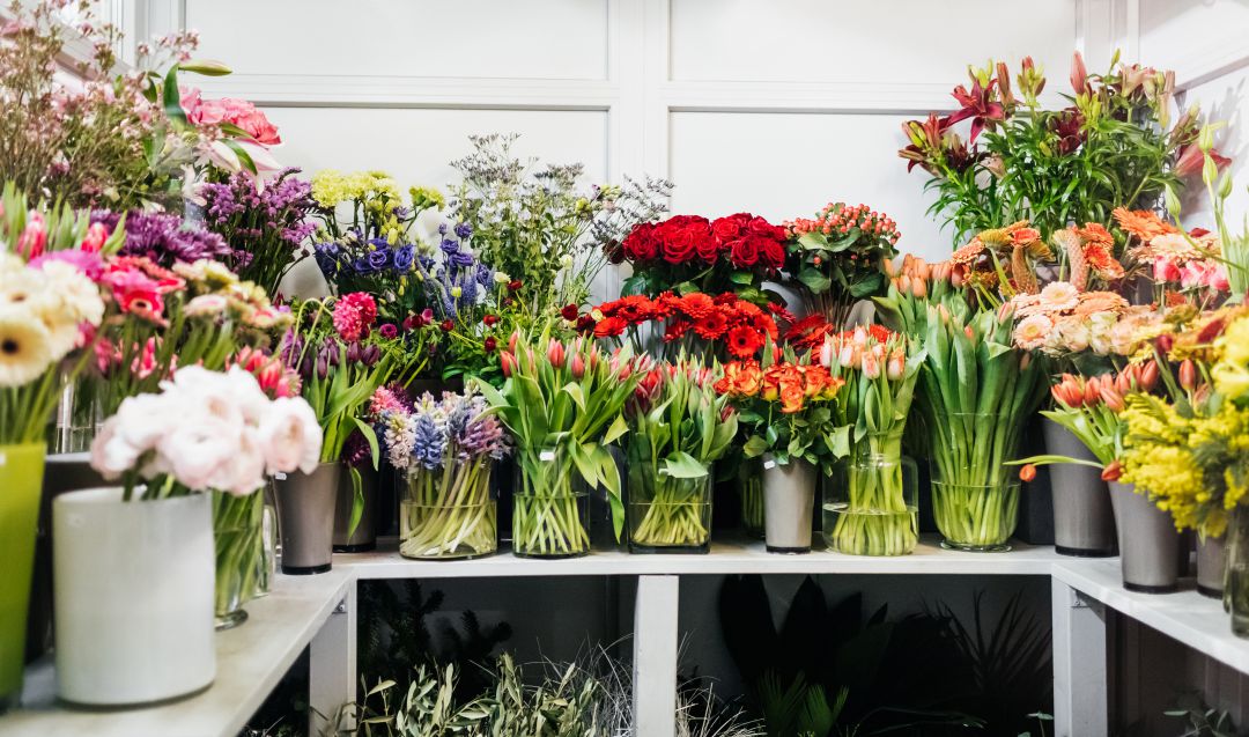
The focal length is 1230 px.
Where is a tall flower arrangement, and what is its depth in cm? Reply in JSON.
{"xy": [1055, 146], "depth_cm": 220.9}
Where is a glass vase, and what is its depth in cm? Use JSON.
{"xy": [974, 479], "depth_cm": 209.2}
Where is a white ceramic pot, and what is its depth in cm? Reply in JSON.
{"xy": [133, 596], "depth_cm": 131.3}
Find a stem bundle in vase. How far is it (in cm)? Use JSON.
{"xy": [873, 442], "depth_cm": 202.0}
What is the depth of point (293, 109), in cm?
242.8
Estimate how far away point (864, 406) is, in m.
2.007
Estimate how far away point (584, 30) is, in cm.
245.6
